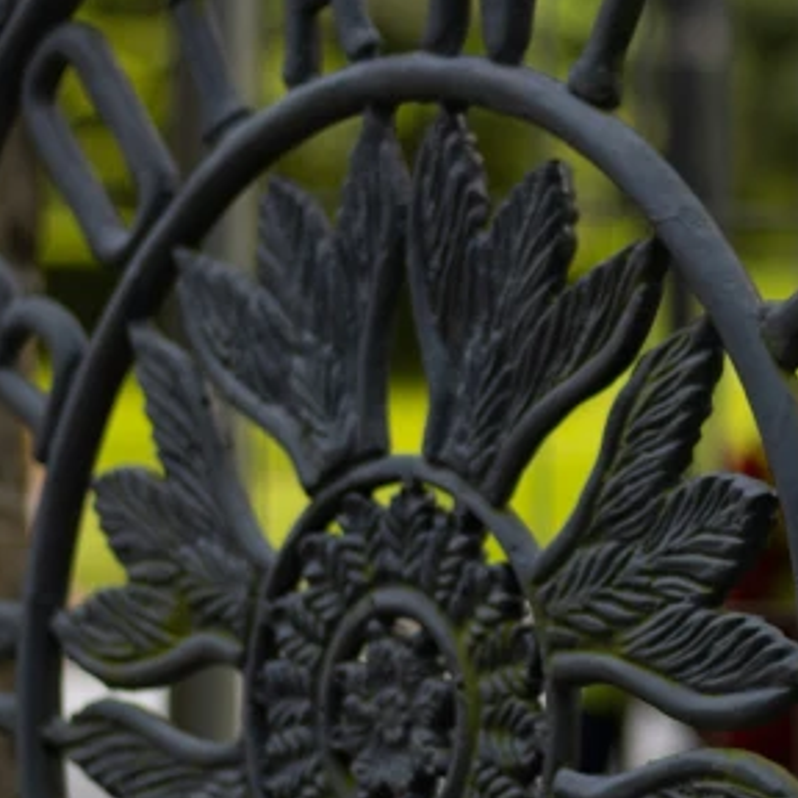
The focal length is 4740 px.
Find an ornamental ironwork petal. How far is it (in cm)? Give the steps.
Location: (666, 558)
Opposite edges: (652, 350), (680, 719)
Span in the image = √((680 − 652)² + (719 − 350)²) = 370 px
True span ≈ 13.0 cm
Distance = focal length × true span ÷ span in the image = 4740 × 13.0 ÷ 370 = 166.5 cm
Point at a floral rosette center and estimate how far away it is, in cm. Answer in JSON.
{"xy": [394, 719], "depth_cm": 174.4}
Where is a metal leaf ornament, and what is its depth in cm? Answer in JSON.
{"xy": [428, 702], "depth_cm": 173.5}
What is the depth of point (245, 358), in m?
1.814
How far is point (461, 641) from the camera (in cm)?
172.5
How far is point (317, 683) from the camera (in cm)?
177.0
